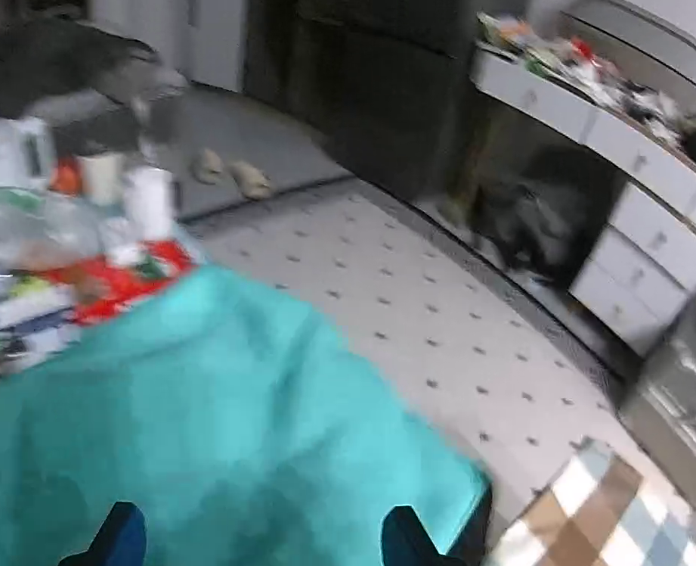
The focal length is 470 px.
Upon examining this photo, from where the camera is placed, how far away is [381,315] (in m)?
1.247

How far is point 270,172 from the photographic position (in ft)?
5.743

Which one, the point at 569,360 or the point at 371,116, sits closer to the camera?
the point at 569,360

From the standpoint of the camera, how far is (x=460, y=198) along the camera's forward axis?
174.5 centimetres

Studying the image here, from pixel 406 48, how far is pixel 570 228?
0.809m

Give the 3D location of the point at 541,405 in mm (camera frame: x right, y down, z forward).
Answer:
(524, 295, 1138)

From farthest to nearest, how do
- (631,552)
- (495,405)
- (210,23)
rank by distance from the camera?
(210,23) > (495,405) > (631,552)

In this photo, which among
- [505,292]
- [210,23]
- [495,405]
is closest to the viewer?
[495,405]

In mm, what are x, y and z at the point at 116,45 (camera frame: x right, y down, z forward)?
(-540, -644, 980)

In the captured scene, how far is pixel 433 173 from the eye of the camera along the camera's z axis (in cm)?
169.0

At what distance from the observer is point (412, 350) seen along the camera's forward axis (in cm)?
117.2

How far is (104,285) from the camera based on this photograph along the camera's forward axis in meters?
0.556

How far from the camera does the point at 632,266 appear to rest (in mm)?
1238

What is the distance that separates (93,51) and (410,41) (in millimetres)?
1015

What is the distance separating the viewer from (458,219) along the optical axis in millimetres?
1765

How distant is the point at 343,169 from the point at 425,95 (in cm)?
50.8

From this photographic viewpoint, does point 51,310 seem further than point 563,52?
No

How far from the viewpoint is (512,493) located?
908 mm

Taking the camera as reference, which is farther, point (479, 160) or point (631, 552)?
point (479, 160)

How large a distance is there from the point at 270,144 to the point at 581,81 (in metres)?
1.278

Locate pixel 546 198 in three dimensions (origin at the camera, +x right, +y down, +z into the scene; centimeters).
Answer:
(67.3, -31.0, 147.0)

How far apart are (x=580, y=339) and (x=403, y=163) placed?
87.3 centimetres

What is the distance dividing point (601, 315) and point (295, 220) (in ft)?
3.429
